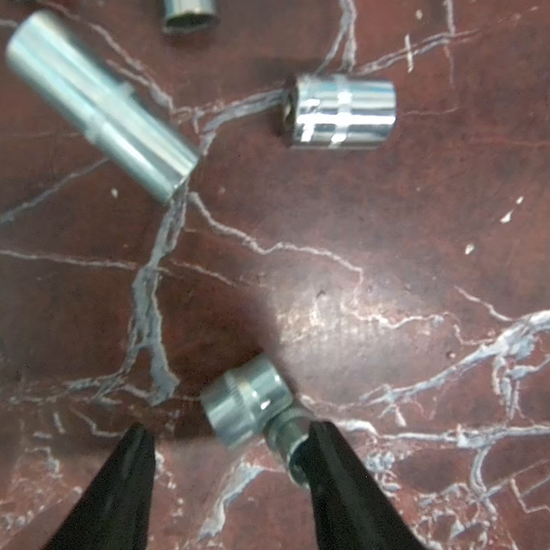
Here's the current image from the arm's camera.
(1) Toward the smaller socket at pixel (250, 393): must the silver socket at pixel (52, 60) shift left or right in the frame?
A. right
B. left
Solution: A. right
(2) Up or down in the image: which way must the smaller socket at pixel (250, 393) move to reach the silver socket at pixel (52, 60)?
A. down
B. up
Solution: B. up
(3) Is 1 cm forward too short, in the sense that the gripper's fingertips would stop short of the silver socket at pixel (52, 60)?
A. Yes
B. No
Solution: A. Yes
